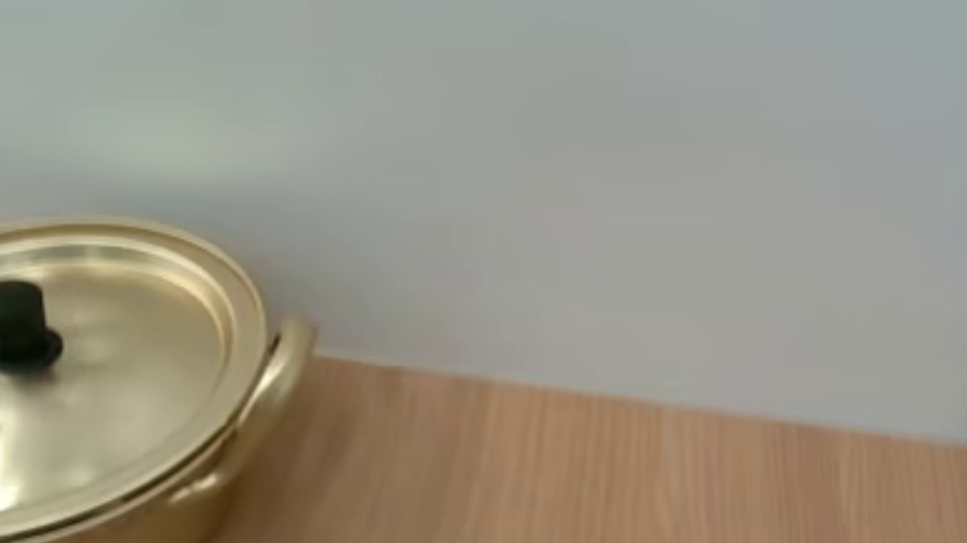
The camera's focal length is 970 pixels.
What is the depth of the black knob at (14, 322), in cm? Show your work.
Physical size: about 3.1 cm
Endpoints: (8, 283), (23, 371)
Size in the image = sqrt((23 - 8)^2 + (371 - 283)^2) = 89 px
Distance = focal length * physical size / size in the image = 970 * 3.1 / 89 = 33.8 cm
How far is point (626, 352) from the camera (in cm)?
44.9
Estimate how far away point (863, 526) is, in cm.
42.0
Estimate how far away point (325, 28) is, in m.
0.360
